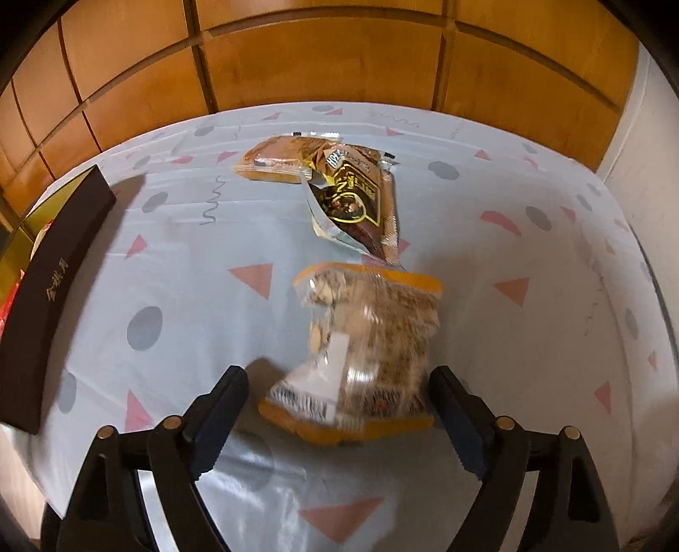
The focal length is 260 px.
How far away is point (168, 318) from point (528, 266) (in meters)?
0.24

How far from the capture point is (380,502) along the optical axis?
3.35 inches

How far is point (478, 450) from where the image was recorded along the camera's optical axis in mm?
62

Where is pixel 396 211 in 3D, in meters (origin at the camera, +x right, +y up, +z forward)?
(0.041, 0.060, 0.175)

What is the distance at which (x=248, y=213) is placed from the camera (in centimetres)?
17.7

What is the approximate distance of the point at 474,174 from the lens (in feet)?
0.68

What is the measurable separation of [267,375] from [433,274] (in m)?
0.11

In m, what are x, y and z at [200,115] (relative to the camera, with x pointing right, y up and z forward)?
(-0.253, 0.333, 0.346)

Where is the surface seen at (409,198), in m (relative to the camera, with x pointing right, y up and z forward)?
(0.054, 0.074, 0.183)

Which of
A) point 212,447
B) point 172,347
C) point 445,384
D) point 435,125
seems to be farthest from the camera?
point 435,125

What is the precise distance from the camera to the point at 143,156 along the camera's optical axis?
262mm

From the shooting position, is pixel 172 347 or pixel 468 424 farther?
pixel 172 347

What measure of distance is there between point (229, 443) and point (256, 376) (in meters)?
0.04

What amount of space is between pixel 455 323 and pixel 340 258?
76mm

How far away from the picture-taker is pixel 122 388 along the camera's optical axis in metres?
0.11

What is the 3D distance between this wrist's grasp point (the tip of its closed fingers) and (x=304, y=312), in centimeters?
3.4

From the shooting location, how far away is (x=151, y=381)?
11.2cm

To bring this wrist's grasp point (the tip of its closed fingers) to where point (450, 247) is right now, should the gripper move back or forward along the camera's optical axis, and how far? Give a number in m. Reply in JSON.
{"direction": "forward", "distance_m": 0.029}

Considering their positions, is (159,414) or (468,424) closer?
(468,424)

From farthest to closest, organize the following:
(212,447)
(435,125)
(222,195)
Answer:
(435,125) → (222,195) → (212,447)

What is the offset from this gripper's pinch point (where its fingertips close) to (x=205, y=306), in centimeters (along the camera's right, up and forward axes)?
(-7.8, 3.0, 0.8)

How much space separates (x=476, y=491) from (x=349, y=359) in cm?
9.2

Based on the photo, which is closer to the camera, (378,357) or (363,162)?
(378,357)

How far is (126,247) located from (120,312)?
2.71 inches

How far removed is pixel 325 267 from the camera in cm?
10.9

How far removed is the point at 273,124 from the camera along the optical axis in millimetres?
266

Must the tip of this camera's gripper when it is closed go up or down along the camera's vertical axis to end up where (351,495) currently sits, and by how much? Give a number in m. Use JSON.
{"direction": "down", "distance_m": 0.049}
